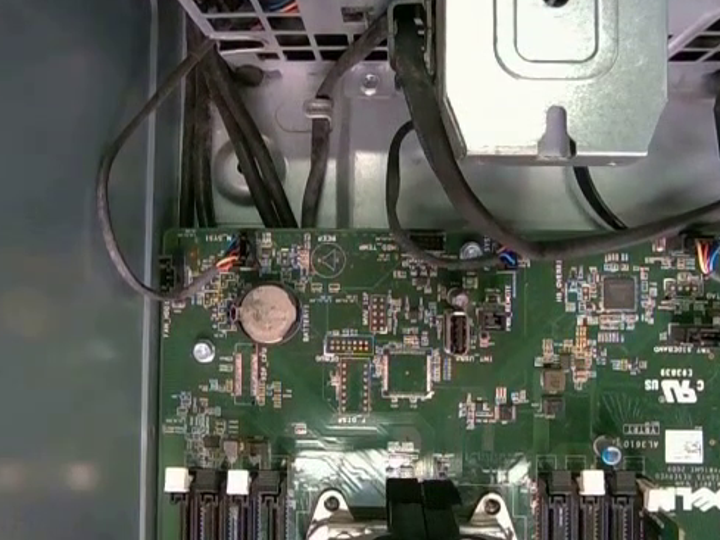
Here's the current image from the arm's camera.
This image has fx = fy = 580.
Q: In terms of distance to the camera, which is greater: the point at x=55, y=534 or the point at x=277, y=317?
A: the point at x=55, y=534 B: the point at x=277, y=317
A: B
Q: How far off is the point at x=373, y=206 from whoever took this picture?
A: 22.0 centimetres B: 11.1 centimetres
A: A
Q: What's the z-distance of the point at x=345, y=328 from the camera?
A: 39.2 centimetres B: 10.8 centimetres C: 20.6 centimetres
A: C
Q: the depth at the point at x=585, y=418?
A: 20.0 centimetres B: 9.4 centimetres
A: A
Q: Compute the depth of the point at x=167, y=192 in camera coordinates.
A: 43.7 centimetres B: 21.4 centimetres C: 15.0 centimetres D: 30.6 centimetres
A: B
Q: What's the range from the camera to the point at x=713, y=439?
A: 34.6 centimetres B: 11.2 centimetres C: 19.7 centimetres
A: C
Q: From the point at x=585, y=418, how far is the point at x=55, y=534?
A: 67.5 centimetres B: 136.8 centimetres C: 33.4 centimetres D: 16.5 centimetres
A: D
Q: What's the spatial distance between the point at x=713, y=439 and the point at x=345, y=328?
A: 13.3 centimetres B: 9.4 centimetres C: 6.7 centimetres
A: A
